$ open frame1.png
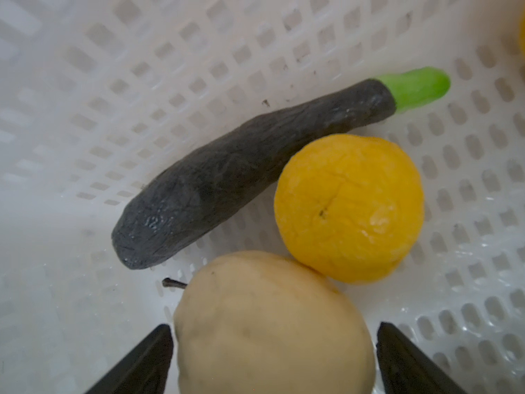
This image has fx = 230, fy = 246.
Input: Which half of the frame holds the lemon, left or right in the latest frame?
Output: right
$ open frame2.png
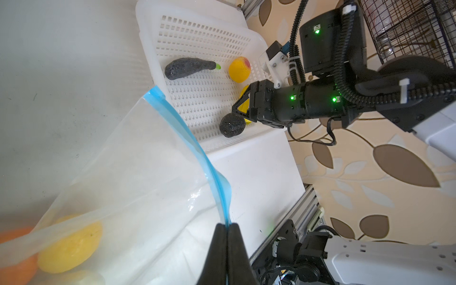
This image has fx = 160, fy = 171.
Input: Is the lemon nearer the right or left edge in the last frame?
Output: left
